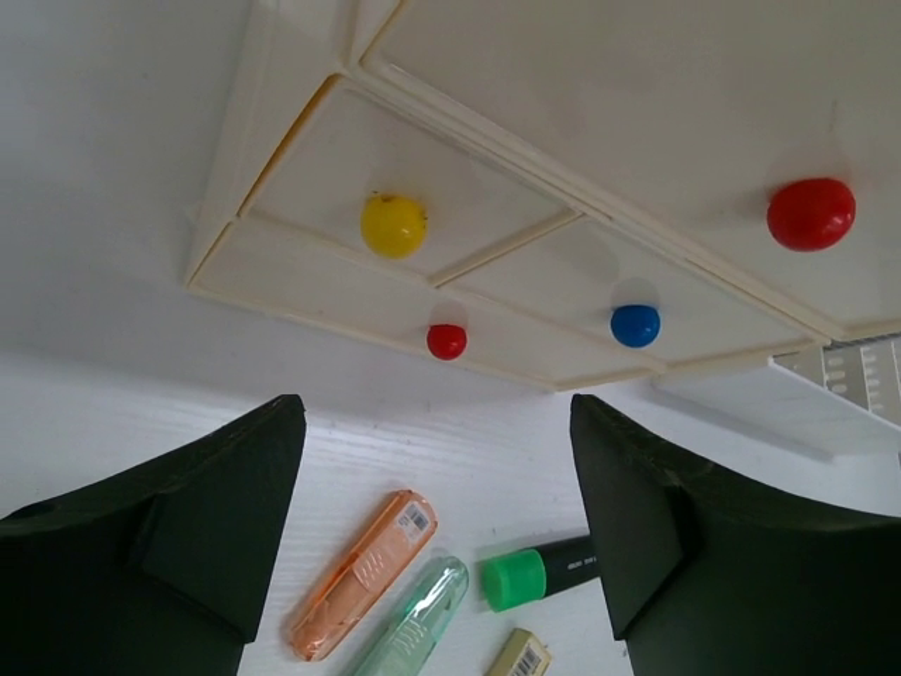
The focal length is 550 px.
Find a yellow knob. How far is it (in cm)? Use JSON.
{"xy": [392, 224], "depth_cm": 15.5}
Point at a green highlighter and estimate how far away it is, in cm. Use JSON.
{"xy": [404, 644], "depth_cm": 24.8}
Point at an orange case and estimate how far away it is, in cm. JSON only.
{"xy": [401, 528], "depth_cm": 25.9}
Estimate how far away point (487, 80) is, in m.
0.111
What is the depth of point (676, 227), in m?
0.160
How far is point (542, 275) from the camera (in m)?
0.196
